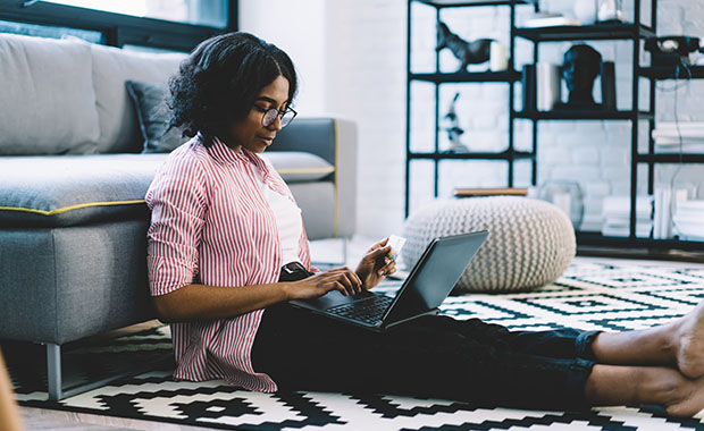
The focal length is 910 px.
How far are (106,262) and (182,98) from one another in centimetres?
35

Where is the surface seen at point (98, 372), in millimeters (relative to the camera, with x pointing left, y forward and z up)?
(540, 1938, -335)

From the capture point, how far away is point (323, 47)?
472 cm

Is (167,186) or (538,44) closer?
(167,186)

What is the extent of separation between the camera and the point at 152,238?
5.59 ft

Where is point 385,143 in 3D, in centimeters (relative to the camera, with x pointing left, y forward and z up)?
(-18, 491, 39)

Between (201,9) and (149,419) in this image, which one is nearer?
(149,419)

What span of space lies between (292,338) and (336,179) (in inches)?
71.7

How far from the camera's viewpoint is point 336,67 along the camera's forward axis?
4.89m

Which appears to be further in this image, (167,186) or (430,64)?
(430,64)

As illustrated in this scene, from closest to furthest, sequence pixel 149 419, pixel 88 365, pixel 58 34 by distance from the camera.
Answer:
1. pixel 149 419
2. pixel 88 365
3. pixel 58 34

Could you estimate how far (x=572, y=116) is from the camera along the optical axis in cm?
401

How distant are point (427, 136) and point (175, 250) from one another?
3.27 meters

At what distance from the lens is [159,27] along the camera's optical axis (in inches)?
165

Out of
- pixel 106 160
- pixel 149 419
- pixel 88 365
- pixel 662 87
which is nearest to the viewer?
pixel 149 419

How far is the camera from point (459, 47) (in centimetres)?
427

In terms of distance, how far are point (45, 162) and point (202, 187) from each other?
638 millimetres

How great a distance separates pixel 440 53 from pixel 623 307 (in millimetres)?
2422

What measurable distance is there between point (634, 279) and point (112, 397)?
215 centimetres

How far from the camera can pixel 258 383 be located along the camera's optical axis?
177 cm

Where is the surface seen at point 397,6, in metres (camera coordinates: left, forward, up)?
(-0.24, 4.83, 1.11)

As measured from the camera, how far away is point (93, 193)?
1721 millimetres

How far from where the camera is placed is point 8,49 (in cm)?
272
